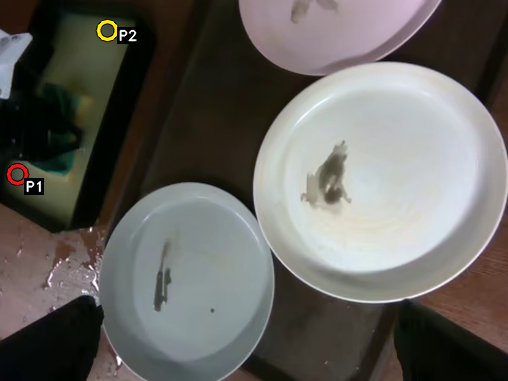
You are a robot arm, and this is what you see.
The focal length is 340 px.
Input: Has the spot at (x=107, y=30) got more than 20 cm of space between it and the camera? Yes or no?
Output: yes
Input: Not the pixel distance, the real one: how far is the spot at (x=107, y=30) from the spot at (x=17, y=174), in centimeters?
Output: The real-world distance between the spot at (x=107, y=30) and the spot at (x=17, y=174) is approximately 23.5 cm.
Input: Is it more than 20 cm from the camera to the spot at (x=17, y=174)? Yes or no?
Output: yes
